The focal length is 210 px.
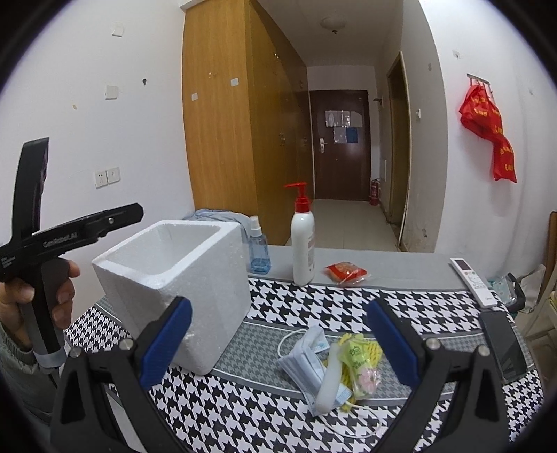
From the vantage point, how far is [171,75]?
114.4 cm

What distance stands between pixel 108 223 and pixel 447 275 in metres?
0.597

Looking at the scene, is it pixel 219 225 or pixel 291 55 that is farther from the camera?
pixel 291 55

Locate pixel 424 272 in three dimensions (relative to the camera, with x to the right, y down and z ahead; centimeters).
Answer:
(33.9, 8.3, 41.0)

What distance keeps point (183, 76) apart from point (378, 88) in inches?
117.73

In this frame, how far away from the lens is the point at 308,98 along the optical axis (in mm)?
3174

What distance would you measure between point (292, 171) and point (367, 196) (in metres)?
1.913

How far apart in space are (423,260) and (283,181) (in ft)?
5.917

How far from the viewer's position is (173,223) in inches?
13.81

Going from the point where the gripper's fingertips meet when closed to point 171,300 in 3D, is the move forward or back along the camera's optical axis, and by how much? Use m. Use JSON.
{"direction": "forward", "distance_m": 0.055}

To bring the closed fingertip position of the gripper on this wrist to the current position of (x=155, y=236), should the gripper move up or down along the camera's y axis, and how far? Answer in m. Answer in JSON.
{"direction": "up", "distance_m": 0.038}

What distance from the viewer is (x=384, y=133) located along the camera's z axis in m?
2.697

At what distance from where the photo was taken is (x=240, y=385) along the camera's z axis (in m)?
0.228

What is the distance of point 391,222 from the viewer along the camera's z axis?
262.8cm

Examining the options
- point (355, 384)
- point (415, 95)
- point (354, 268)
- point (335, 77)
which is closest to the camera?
point (355, 384)

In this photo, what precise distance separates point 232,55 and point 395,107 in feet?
6.555

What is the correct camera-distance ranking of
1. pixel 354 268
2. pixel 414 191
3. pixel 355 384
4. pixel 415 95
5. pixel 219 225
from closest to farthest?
pixel 355 384 < pixel 219 225 < pixel 354 268 < pixel 415 95 < pixel 414 191

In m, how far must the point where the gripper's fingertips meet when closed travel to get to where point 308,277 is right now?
0.304

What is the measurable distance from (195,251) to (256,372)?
0.181 meters

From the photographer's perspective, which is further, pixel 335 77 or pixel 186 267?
pixel 335 77

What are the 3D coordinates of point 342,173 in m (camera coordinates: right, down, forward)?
(1.146, -1.156, 3.617)

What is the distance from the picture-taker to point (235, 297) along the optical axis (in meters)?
0.313

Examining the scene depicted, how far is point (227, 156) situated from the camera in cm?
145.4

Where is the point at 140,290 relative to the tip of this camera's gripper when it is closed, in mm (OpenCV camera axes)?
(-145, 19, 55)

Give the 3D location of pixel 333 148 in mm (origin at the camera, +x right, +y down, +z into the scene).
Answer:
(975, -1581, 3486)

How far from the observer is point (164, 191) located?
1369 millimetres

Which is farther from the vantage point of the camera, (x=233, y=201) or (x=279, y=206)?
(x=279, y=206)
